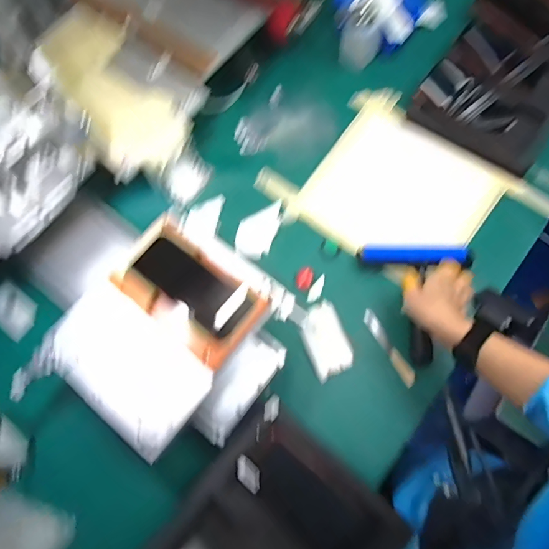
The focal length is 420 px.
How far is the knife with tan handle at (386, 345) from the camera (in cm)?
62.0
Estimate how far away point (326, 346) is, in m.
0.613
